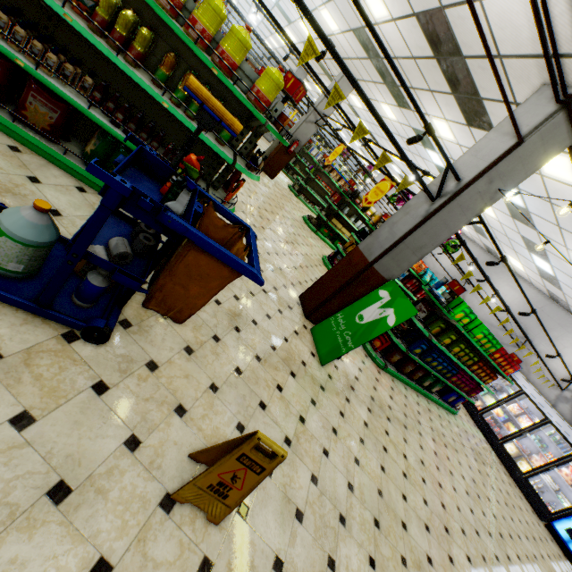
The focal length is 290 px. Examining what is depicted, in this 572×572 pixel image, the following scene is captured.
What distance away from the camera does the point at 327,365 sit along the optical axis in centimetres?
482

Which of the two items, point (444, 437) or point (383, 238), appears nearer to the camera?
point (383, 238)

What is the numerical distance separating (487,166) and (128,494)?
5457 millimetres

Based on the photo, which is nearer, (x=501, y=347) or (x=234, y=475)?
(x=234, y=475)

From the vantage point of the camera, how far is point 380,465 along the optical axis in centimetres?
397

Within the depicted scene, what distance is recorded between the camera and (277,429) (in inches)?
118

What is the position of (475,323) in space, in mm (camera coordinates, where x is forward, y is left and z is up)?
(6645, -4412, -882)

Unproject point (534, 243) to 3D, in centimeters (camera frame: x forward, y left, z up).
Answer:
(868, -753, 129)

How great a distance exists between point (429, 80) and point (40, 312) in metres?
8.49

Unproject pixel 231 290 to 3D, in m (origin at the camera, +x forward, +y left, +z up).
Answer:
(4.14, 0.80, -0.06)

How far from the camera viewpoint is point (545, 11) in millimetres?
3168

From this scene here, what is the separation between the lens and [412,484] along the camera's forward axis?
4.26m

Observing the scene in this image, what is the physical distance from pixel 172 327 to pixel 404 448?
4.42 meters

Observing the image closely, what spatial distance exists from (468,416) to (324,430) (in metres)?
9.75

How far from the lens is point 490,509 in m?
5.89

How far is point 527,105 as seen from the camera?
4.15m

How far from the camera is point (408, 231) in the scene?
4.60m

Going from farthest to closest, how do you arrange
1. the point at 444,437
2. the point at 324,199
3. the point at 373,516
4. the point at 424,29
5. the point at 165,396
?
the point at 324,199 > the point at 444,437 > the point at 424,29 > the point at 373,516 > the point at 165,396

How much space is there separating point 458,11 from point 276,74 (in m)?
3.64

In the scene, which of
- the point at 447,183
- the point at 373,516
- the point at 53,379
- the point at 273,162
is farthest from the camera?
the point at 273,162

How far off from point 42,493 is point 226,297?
2.66 metres

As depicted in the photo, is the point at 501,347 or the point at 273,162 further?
the point at 273,162

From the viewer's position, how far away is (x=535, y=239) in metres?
8.38
